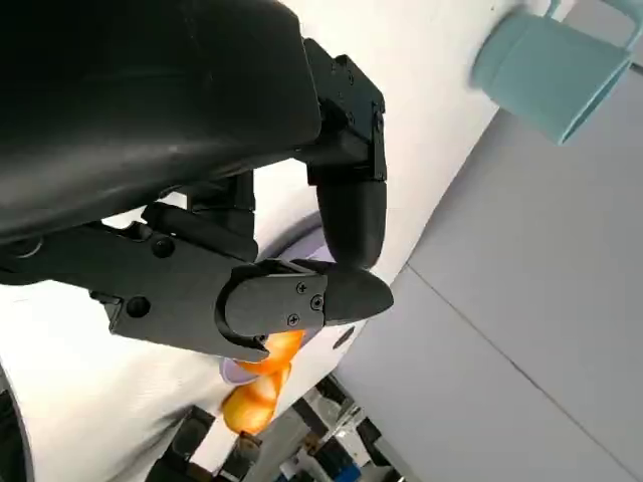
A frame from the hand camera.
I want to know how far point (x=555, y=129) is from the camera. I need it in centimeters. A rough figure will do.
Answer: Point (x=555, y=129) sits about 29 centimeters away.
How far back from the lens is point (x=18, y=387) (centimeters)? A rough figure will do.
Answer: Around 20 centimeters.
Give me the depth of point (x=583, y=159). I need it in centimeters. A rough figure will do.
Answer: Around 42 centimeters.
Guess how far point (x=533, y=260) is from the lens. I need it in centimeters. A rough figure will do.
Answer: Point (x=533, y=260) sits about 48 centimeters away.
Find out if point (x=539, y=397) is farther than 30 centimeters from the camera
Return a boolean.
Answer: True
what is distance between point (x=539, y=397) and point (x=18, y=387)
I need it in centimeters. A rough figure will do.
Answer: I'd say 58 centimeters.
